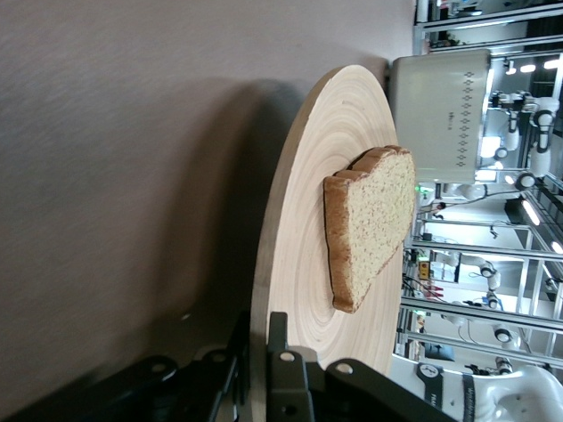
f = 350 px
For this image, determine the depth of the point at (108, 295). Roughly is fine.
~12 cm
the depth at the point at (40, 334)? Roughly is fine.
~10 cm
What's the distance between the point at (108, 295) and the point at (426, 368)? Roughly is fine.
~83 cm
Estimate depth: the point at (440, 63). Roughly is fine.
~63 cm
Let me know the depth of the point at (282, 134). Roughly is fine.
~25 cm
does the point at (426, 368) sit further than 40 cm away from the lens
Yes
